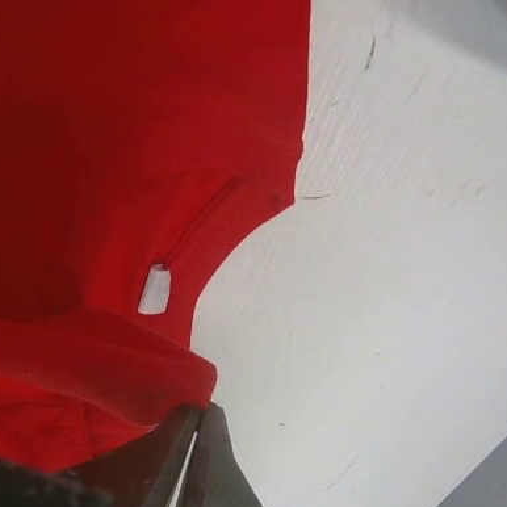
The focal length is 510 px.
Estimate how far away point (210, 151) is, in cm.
19.0
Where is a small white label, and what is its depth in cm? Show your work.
Position in the image: (156, 289)
Edge pixels: (150, 315), (164, 267)
Span in pixels = sqrt((164 - 150)^2 + (315 - 267)^2) = 50 px
True span ≈ 2.3 cm
Depth = focal length * true span / span in pixels = 510 * 2.3 / 50 = 23.5 cm
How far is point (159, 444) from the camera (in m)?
0.107
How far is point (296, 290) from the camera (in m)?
0.262
